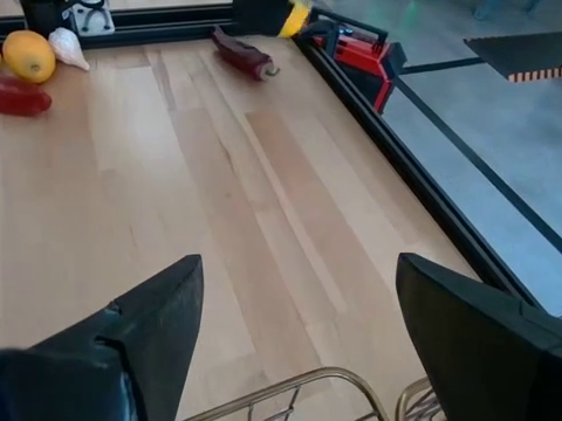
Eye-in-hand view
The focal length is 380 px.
Work out how far the surface at [336, 84] is from the camera's viewpoint.
It's 56.0 cm away.

Taking the surface at [9, 80] as the closer one, how much farther is the surface at [396, 63]?
Estimated 117.8 cm.

How far would I have to move to get from the surface at [0, 151] to the surface at [9, 80] in a straight line?
About 9.9 cm apart.

Give the depth of the surface at [0, 151] relative to the camera.
Around 39.9 cm.

Looking at this photo, would you say the surface at [249, 179] is nearer to the camera than the surface at [294, 395]? Write 1 for yes and 0 for no.
0

how far away is the surface at [336, 84] from the surface at [396, 63]
That's roughly 120.5 cm.

Depth estimate for the surface at [210, 237], please.
Estimated at 37.6 cm.

